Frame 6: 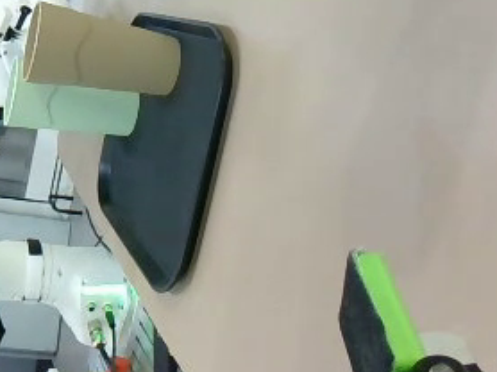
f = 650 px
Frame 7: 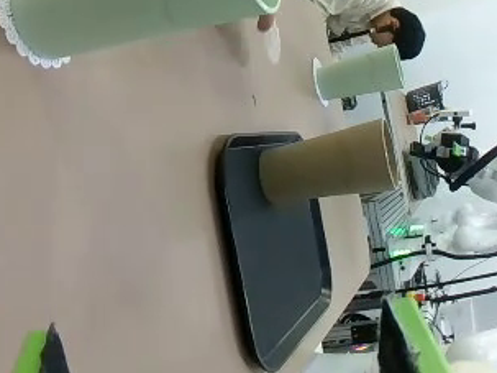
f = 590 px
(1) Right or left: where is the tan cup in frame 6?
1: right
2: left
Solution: 2
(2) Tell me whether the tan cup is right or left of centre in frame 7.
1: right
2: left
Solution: 1
